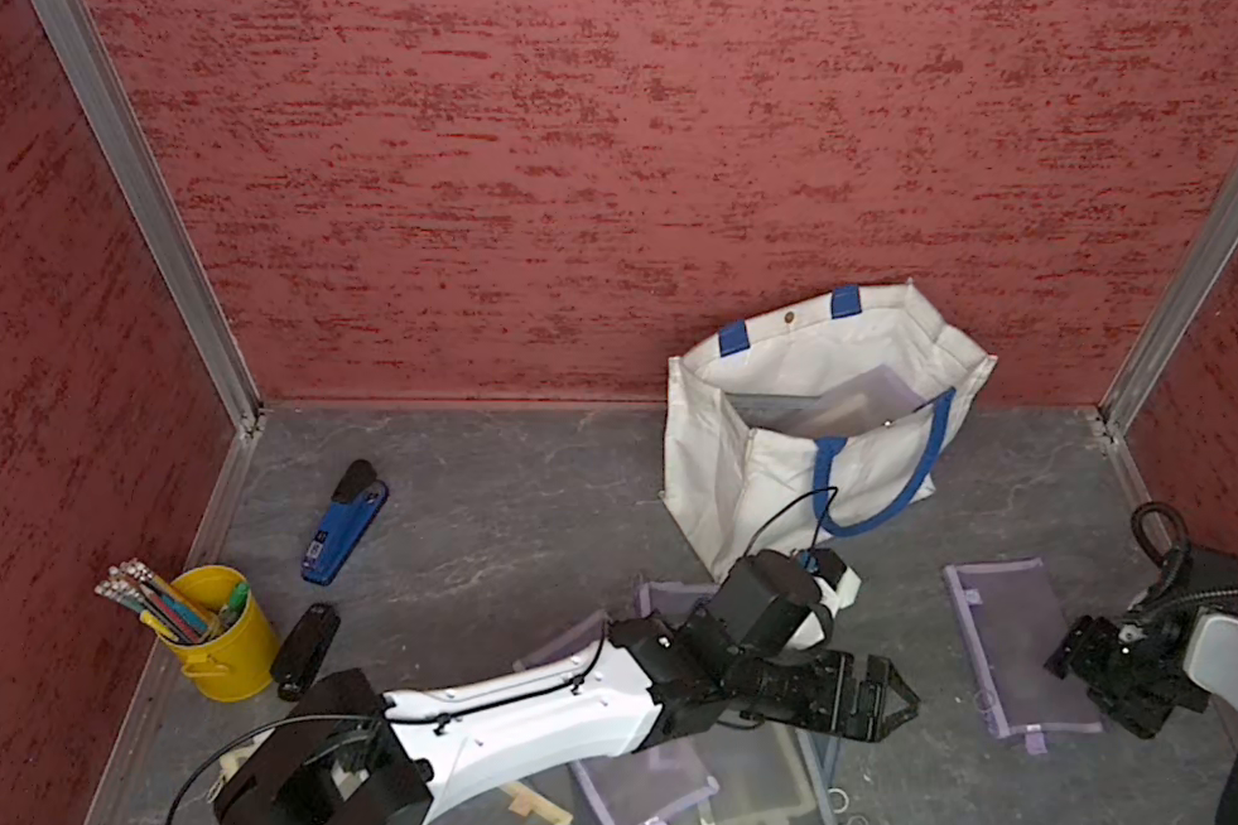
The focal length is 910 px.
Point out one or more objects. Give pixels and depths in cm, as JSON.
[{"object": "coloured pencils bundle", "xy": [152, 597], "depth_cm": 85.3}, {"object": "blue stapler", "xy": [361, 493], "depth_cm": 111.4}, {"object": "yellow pencil cup", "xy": [236, 664], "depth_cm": 90.3}]
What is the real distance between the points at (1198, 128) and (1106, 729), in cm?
63.7
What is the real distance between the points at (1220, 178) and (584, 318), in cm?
73.4
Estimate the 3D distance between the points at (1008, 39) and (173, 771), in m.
1.089
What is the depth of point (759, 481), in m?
0.945
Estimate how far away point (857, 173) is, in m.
0.989
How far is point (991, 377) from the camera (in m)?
0.985
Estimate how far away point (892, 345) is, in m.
1.084
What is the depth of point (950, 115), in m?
0.939
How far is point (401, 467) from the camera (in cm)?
116.9
